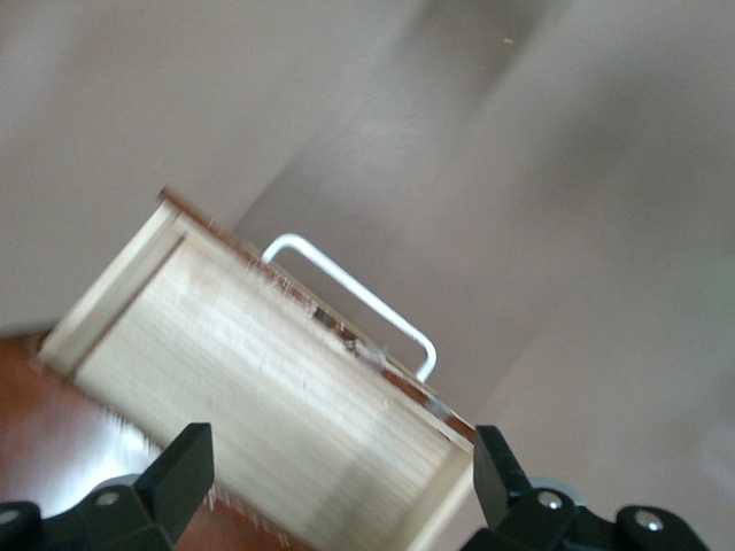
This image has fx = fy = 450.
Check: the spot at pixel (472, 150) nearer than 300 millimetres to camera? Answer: No
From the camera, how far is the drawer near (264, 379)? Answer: About 383 millimetres
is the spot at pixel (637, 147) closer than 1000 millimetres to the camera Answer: Yes
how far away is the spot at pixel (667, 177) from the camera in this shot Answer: About 539 millimetres
